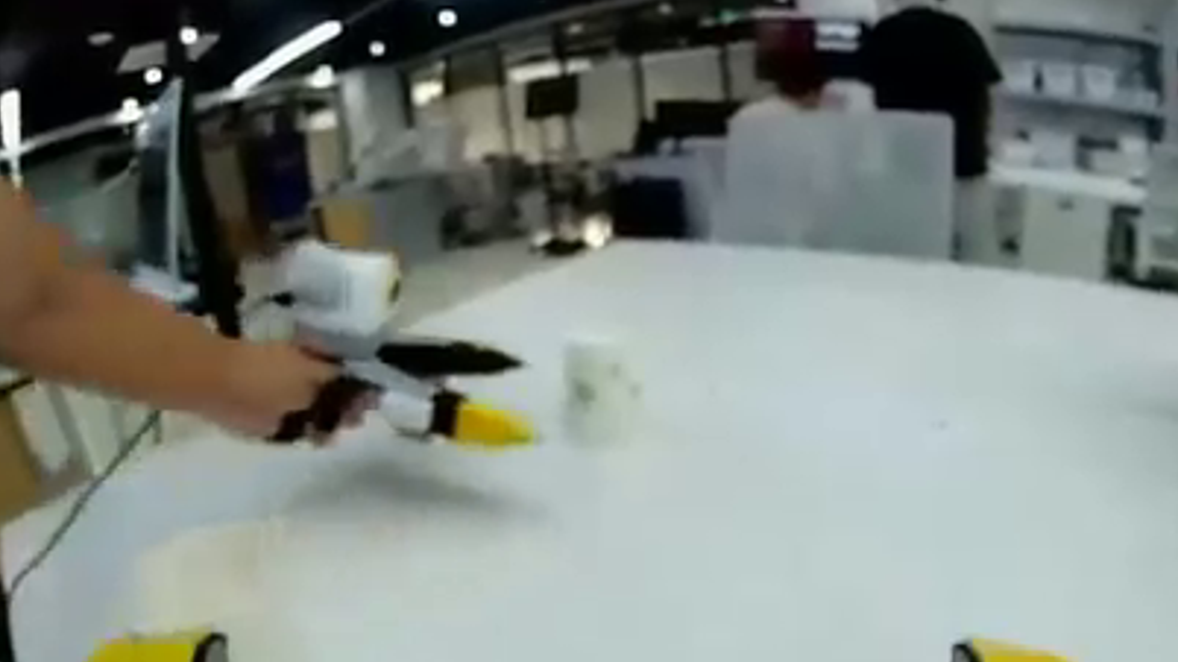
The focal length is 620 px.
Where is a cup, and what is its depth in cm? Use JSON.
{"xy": [599, 379], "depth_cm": 47.5}
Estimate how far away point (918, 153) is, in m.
0.918
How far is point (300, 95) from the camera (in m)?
5.312
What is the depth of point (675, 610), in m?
0.310
